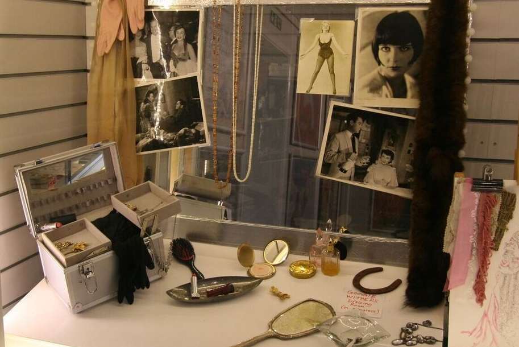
Do you know how wide the long beaded necklace at 236,80 is (feet)?
Answer: 0.2 ft
how wide would u say the group photo of people at 368,149 is
Give it in feet.
Answer: 0.8 ft
Measure the black and white photograph at 389,57 for me, longest side. Give it in feet.
Answer: 0.8 ft
I'd like the real length of the long beaded necklace at 236,80, please. Give it in feet.
Answer: 1.5 ft
What is the distance between the group photo of people at 368,149 and the silver vanity case at 88,202, measured point to point (feet)?
Answer: 2.3 ft
depth from camera for the black and white photograph at 389,57
Give it in feet.
Answer: 6.1 ft
